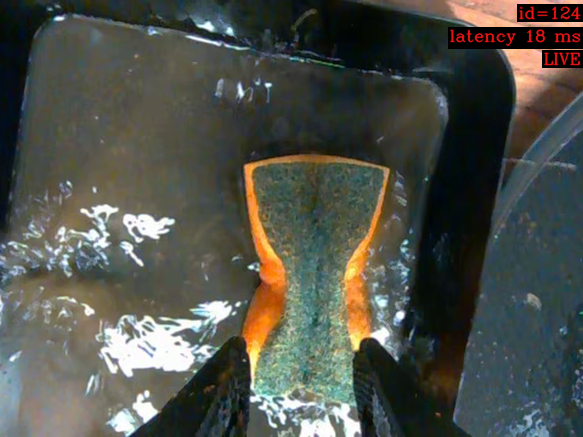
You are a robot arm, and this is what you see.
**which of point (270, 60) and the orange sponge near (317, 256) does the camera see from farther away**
Point (270, 60).

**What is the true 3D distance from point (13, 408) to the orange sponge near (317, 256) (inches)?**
Approximately 5.6 inches.

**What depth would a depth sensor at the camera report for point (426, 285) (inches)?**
Approximately 6.3 inches.

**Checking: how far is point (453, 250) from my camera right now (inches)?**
Approximately 5.9 inches.

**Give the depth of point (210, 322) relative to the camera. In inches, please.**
Approximately 6.5 inches.

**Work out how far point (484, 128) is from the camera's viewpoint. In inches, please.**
Approximately 5.5 inches.

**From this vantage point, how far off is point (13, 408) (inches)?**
Approximately 6.5 inches.

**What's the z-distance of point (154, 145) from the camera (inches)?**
Approximately 6.3 inches.

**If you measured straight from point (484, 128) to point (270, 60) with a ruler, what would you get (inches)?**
Approximately 3.4 inches.

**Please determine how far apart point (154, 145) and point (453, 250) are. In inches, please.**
Approximately 4.9 inches.

